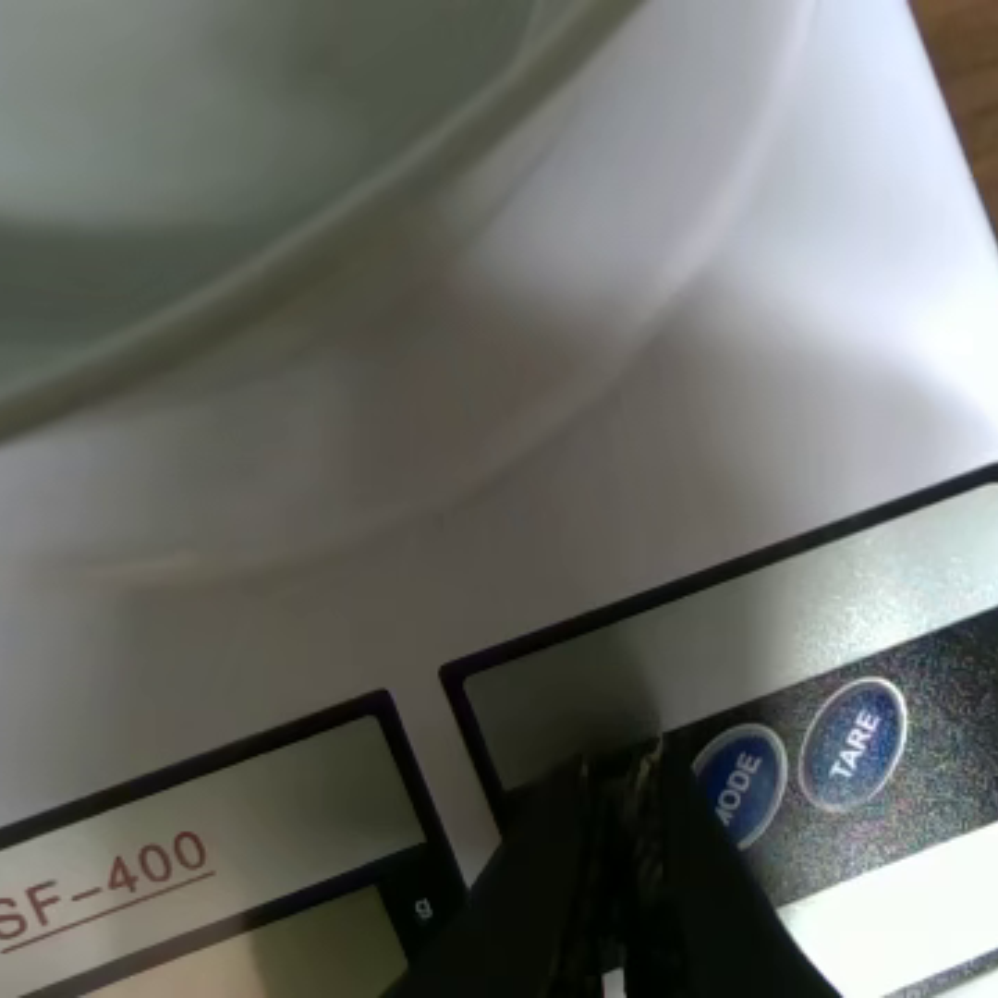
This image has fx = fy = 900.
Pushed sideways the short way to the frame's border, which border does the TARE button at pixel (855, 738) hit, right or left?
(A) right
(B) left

A

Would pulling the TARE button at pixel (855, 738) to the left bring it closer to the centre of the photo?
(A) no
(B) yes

B

